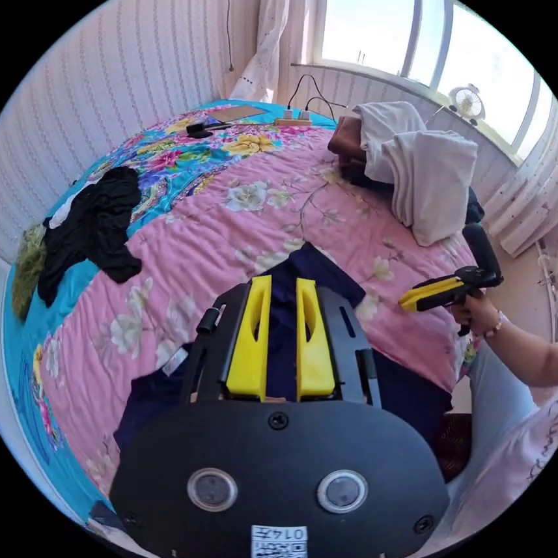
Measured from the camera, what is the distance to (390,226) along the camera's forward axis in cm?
46.2

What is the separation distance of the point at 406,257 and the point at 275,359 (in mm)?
412

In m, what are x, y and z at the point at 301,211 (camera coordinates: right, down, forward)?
(0.059, -0.183, 0.472)

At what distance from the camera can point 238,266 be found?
1.313ft

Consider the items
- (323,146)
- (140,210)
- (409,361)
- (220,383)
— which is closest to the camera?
(220,383)

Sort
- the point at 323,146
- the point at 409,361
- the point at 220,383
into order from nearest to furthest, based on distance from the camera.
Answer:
the point at 220,383 → the point at 409,361 → the point at 323,146

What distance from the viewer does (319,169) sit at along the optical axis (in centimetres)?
57.6

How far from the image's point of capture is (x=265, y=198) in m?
0.489

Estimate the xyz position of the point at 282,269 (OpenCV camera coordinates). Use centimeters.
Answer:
(0.7, -2.0, 39.7)

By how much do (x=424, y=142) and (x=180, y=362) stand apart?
0.726 meters

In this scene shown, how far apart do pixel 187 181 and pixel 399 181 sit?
0.696 metres

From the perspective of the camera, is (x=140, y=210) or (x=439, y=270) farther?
(x=140, y=210)

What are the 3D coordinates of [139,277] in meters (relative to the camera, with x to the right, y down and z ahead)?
(-0.345, -0.004, 0.379)

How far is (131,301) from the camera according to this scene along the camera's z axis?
352 millimetres

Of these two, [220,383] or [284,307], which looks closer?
[220,383]

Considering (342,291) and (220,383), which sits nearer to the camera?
(220,383)

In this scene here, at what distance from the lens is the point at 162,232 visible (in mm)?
438

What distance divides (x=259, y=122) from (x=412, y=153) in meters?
0.908

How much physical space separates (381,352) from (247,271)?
330 mm

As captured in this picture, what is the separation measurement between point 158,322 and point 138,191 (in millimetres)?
575

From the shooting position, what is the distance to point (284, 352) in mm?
324

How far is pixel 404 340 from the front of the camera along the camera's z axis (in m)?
0.324

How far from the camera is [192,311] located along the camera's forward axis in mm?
355
